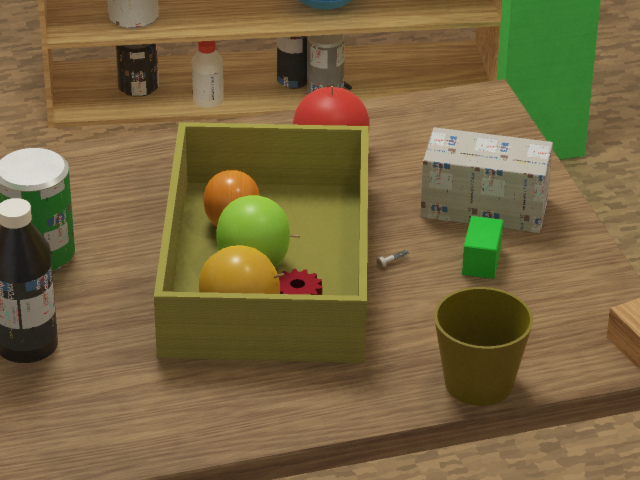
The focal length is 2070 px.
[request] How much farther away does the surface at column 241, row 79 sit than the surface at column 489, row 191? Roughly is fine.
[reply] The surface at column 241, row 79 is farther by 161 centimetres.
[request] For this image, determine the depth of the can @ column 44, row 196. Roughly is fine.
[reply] Around 204 centimetres.
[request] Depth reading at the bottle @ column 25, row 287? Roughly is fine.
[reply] 193 centimetres, roughly.
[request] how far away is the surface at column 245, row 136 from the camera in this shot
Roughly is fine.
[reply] 219 centimetres from the camera.
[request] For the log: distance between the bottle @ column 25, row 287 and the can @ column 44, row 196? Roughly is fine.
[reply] Around 14 centimetres, point to point.
